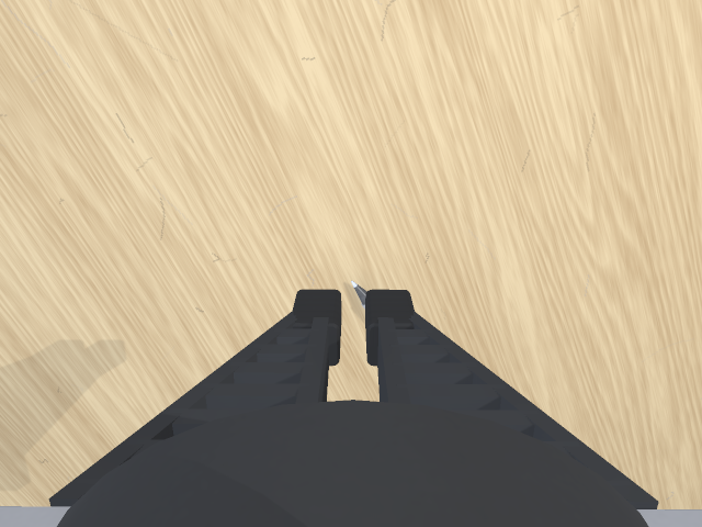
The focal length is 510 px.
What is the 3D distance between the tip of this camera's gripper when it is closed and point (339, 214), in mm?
108

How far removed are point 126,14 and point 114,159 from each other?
56 millimetres

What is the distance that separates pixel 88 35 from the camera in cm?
19.3

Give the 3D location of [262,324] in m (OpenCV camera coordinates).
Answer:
(-0.042, 0.029, 0.244)

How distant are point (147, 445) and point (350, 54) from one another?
0.170 metres

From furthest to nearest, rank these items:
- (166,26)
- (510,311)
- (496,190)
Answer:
(510,311)
(496,190)
(166,26)

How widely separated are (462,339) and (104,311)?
171 millimetres

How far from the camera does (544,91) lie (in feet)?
0.659

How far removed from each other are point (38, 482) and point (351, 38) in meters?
0.286

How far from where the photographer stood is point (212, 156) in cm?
21.2

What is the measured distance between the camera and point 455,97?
0.662 feet

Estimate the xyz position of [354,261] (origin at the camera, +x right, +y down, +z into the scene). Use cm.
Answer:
(0.2, -0.1, 23.0)

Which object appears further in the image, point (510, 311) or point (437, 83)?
point (510, 311)

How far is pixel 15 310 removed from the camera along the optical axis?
0.241m

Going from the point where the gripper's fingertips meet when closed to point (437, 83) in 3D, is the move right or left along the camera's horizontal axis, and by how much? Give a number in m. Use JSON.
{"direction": "right", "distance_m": 0.033}

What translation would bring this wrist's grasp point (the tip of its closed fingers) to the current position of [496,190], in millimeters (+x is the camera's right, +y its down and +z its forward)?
(61, -41, 99)

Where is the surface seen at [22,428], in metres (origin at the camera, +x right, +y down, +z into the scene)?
(-0.174, 0.087, 0.270)

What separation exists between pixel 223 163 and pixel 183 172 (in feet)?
0.058

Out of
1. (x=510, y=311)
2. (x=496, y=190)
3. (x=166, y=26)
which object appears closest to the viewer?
(x=166, y=26)

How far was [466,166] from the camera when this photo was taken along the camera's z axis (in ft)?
0.698

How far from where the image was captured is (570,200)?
0.717ft

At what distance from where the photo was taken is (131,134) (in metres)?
0.208

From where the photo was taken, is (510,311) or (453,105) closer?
(453,105)

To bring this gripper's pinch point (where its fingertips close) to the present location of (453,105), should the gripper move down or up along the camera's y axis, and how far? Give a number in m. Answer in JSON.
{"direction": "up", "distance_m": 0.073}

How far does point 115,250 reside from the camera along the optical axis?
9.00 inches

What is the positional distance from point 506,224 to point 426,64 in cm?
7.6
